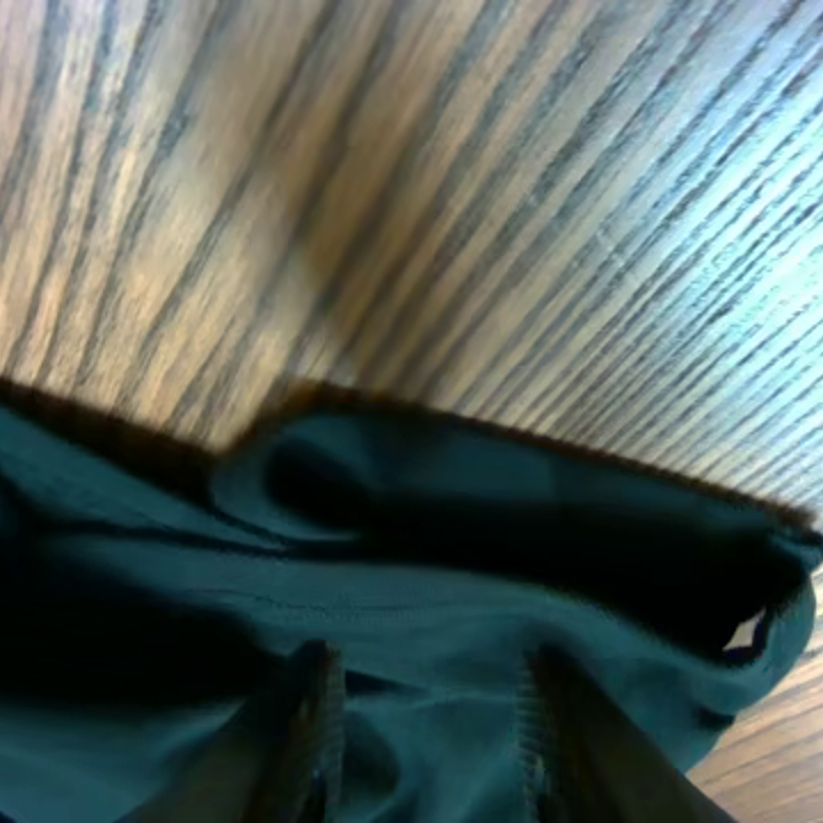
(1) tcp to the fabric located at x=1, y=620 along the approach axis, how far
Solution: 1.3 inches
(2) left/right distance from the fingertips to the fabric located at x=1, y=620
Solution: left: 3.0 inches
